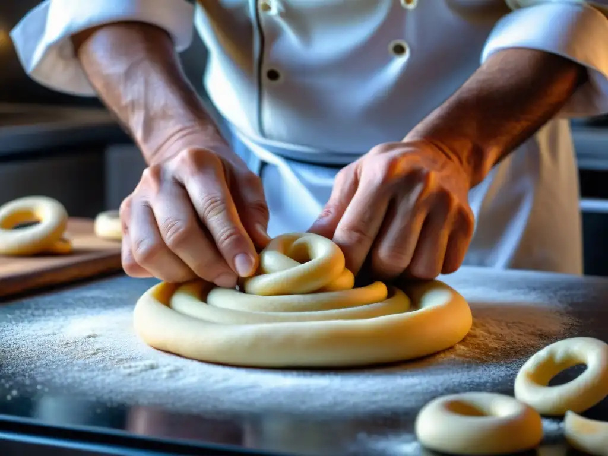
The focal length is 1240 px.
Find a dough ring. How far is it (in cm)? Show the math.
Location: (301, 313)
Opposite edges: (133, 313), (469, 313)
Span in pixels = 469 − 133 = 336 px
Actual span ≈ 23.0 cm
Depth = focal length × actual span ÷ span in pixels = 1240 × 23.0 ÷ 336 = 84.9 cm
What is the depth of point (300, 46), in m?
1.103
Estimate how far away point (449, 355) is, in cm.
85.3
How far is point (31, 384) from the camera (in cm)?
79.5
